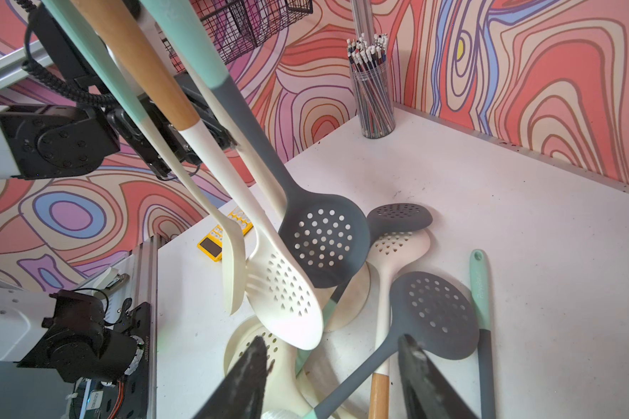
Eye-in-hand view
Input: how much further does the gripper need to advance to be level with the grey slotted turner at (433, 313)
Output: 5.1 inches
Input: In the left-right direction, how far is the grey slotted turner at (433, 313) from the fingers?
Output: right by 4.4 inches
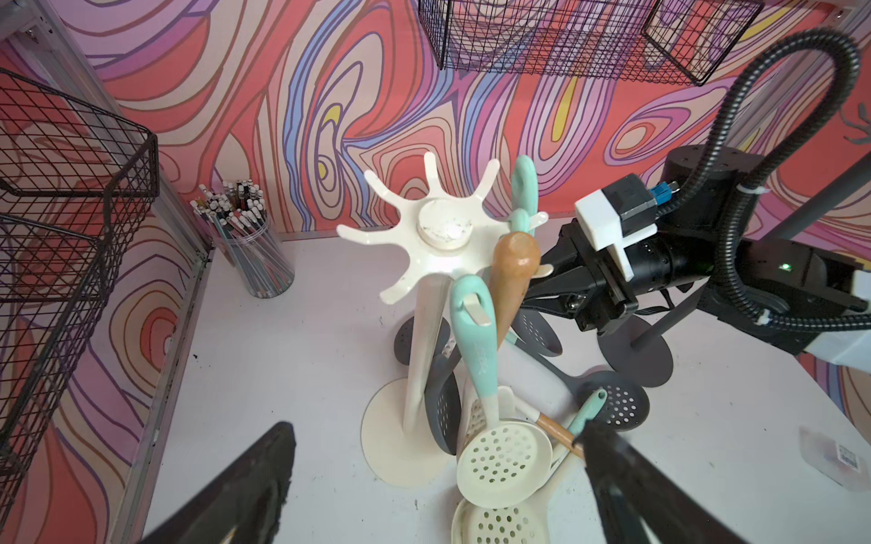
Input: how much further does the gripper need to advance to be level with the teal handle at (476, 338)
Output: 1.8 inches
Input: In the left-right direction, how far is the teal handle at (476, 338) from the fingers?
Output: right by 0.7 inches
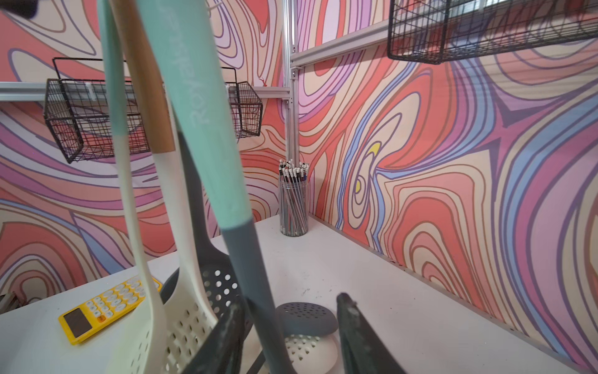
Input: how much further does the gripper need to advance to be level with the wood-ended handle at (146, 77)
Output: 3.8 inches
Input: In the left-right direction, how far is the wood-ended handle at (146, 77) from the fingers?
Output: left by 3.9 inches
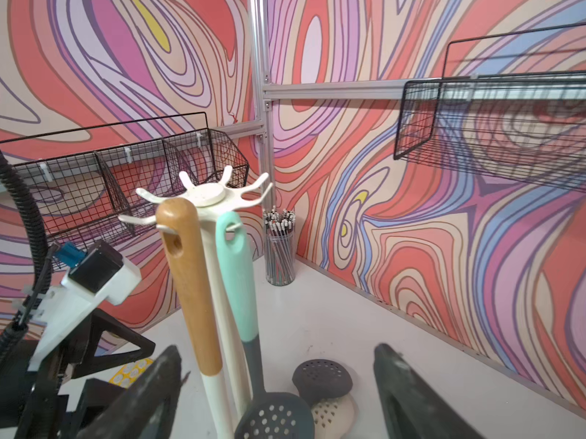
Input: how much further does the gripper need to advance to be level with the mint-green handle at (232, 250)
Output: 2.2 inches
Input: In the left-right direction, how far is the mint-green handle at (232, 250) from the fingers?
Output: left by 1.0 inches
